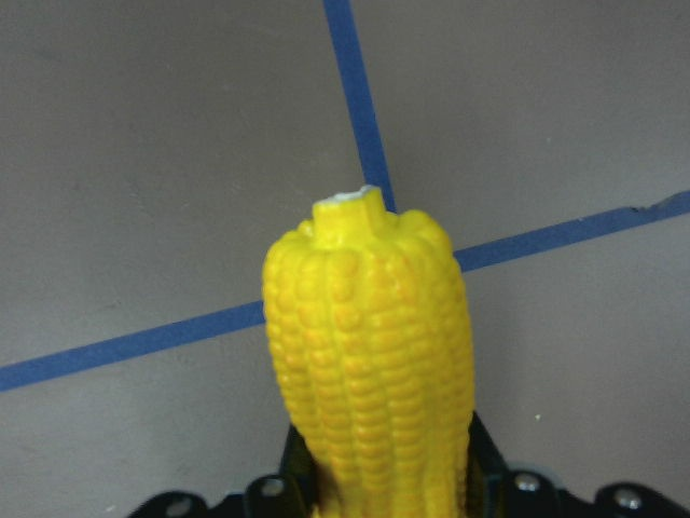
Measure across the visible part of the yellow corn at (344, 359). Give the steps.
Actual size ~ 4.6 cm
Endpoints: (273, 368), (473, 345)
Apparent size = sqrt((473 - 273)**2 + (368 - 345)**2) = 201 px
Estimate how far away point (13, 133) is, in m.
0.184
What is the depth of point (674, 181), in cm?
21.3
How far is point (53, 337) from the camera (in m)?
0.200
